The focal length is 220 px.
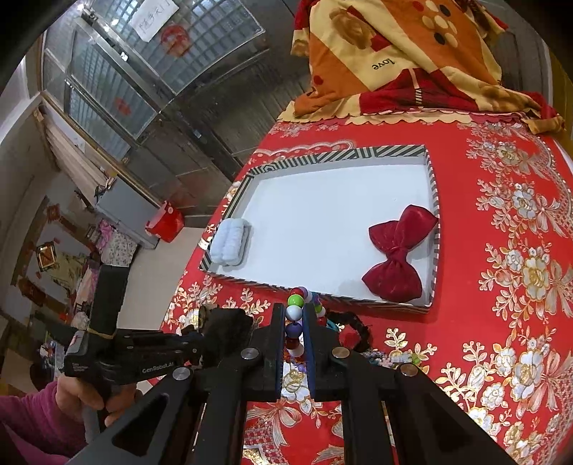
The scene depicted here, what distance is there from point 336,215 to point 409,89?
0.380m

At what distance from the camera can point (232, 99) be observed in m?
0.806

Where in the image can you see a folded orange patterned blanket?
(394, 58)

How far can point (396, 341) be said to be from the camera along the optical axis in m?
0.192

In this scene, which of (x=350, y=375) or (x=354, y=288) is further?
(x=354, y=288)

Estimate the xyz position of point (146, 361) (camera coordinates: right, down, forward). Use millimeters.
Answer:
(-119, 89, 140)

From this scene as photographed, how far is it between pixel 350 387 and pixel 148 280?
8.977 ft

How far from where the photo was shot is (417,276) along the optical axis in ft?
0.599

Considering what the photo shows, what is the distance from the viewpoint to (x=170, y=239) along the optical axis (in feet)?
7.619

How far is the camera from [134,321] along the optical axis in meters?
1.997

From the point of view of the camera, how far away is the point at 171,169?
1520mm

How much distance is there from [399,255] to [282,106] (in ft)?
2.799

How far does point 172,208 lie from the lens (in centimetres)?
224.7

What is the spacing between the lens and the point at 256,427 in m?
0.204

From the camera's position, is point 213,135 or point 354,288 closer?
point 354,288

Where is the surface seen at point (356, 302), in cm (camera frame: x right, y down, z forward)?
(6.5, 4.7, 20.3)

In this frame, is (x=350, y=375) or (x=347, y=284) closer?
(x=350, y=375)

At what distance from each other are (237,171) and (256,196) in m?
1.026
